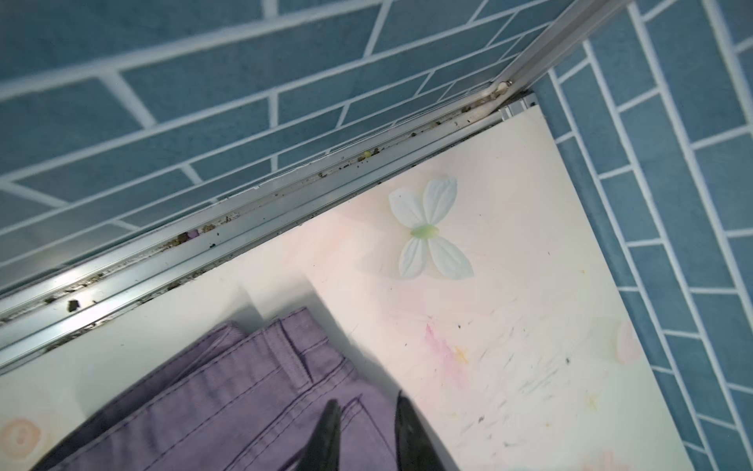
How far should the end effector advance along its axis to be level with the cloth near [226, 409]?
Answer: About 6.6 centimeters.
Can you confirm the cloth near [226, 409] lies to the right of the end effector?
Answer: No.
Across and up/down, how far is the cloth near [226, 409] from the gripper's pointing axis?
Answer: 11.0 centimeters left; 10.7 centimeters down.
